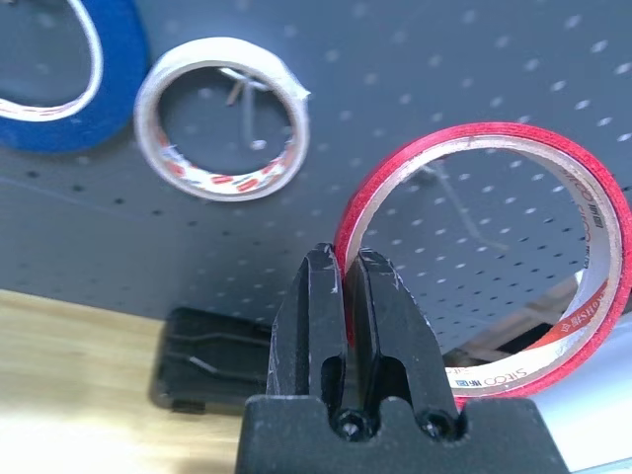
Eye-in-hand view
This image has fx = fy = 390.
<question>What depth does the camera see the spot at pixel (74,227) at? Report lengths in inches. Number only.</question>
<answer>10.9</answer>
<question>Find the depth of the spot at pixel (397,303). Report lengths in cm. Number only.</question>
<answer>9.5</answer>
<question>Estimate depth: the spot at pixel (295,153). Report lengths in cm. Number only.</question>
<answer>22.6</answer>
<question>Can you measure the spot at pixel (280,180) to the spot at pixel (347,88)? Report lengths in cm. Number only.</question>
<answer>6.6</answer>
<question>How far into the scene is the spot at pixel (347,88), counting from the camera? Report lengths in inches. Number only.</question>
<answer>8.6</answer>
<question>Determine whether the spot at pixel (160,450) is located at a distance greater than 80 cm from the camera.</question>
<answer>No</answer>
